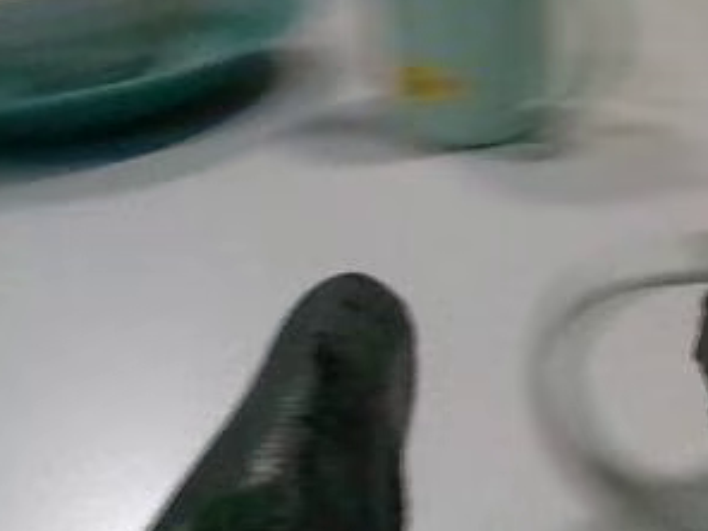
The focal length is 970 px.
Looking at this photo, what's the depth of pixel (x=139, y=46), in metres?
0.448
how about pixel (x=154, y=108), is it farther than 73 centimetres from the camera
No
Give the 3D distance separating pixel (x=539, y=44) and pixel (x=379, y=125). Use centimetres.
7.1
